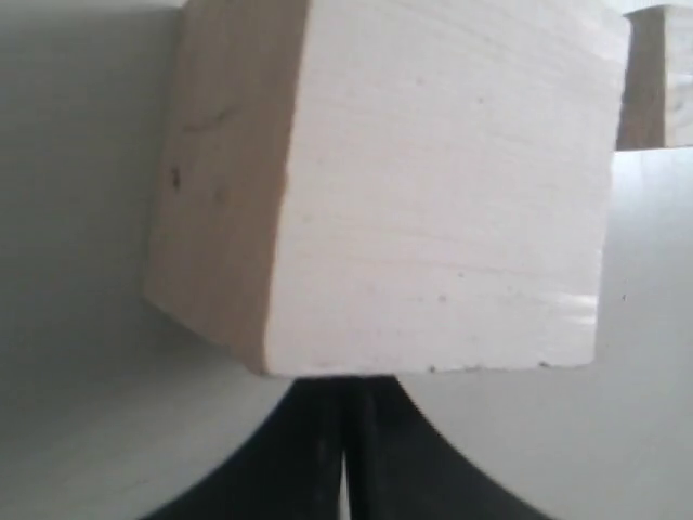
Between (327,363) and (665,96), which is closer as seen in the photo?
(327,363)

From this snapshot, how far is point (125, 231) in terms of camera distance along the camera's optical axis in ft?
0.458

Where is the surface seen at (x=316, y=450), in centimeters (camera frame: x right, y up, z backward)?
(-0.4, -2.9, -7.4)

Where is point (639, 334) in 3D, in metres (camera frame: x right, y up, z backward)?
(0.153, -0.051, -0.280)

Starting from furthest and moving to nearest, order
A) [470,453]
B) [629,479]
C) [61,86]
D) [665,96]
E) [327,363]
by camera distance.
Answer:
1. [629,479]
2. [470,453]
3. [665,96]
4. [61,86]
5. [327,363]

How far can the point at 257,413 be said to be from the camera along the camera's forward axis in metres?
0.163

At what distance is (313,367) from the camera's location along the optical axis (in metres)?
0.072

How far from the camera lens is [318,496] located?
62mm

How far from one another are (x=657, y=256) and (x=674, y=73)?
4.90 inches

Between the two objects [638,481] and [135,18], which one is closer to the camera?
[135,18]

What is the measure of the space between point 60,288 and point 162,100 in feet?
0.180

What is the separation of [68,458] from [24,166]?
7.3 centimetres

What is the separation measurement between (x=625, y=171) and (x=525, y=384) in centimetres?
11.7

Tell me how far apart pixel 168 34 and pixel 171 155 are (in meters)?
0.036

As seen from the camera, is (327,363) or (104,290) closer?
(327,363)

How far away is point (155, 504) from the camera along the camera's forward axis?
148 millimetres

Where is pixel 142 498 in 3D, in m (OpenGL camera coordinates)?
(-0.055, -0.071, -0.146)

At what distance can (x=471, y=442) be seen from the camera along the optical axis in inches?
8.48

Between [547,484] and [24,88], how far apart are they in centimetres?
25.2

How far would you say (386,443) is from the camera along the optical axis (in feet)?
0.248

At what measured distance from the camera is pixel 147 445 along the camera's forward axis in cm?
14.6

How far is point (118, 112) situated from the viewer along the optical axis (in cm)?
13.7

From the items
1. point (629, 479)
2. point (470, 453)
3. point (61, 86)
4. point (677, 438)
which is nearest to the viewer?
point (61, 86)
